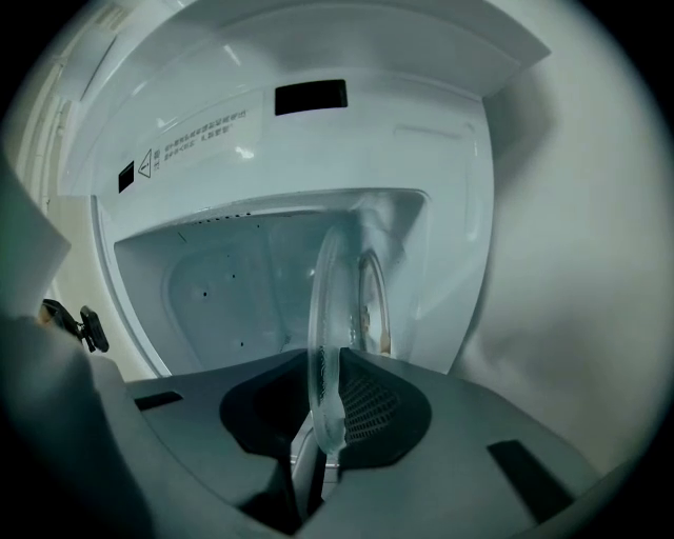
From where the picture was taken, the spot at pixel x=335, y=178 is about 0.044m away.
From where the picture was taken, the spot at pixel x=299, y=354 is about 0.090m away.
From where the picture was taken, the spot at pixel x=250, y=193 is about 0.050m away.
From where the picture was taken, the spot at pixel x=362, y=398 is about 0.078m away.
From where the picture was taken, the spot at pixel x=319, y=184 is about 0.046m away.
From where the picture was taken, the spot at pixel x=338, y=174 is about 0.042m away.
